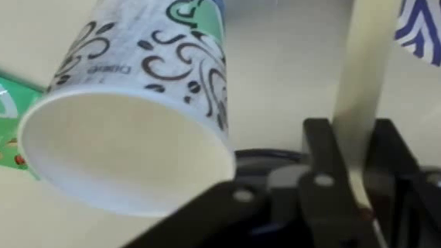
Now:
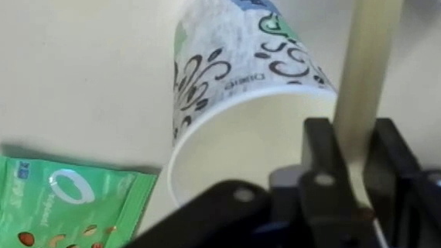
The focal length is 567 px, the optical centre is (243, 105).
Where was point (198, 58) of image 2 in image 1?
[92, 25]
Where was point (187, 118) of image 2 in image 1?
[50, 87]
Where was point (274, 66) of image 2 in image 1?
[148, 61]
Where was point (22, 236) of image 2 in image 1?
out of view
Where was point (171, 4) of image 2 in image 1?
out of view
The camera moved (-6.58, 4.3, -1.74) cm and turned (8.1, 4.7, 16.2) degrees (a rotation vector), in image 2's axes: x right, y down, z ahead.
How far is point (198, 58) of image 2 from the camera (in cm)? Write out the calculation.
Match in image 1: (92, 25)
Lens distortion: small
With the camera's turn undone = (92, 25) rotated by (-8.1, -4.7, -16.2) degrees = (37, 156)
Disparity in x = 37 − 198 = -161 px
Pixels from centre = 37 − 243 = -206 px
Depth = (focal length × move right − pixels from centre × move ahead) ÷ disparity = (567 × (-6.58) − (-206) × (-1.74)) ÷ (-161) = (-3730.86 − 358.44) ÷ (-161) = -4089.3 ÷ (-161) = 25.4 cm
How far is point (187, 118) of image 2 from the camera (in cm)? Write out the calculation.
Match in image 1: (50, 87)
Lens distortion: small
With the camera's turn undone = (50, 87) rotated by (-8.1, -4.7, -16.2) degrees = (9, 231)
Disparity in x = 9 − 187 = -178 px
Pixels from centre = 9 − 243 = -234 px
Depth = (focal length × move right − pixels from centre × move ahead) ÷ disparity = (567 × (-6.58) − (-234) × (-1.74)) ÷ (-178) = (-3730.86 − 407.16) ÷ (-178) = -4138.02 ÷ (-178) = 23.2 cm
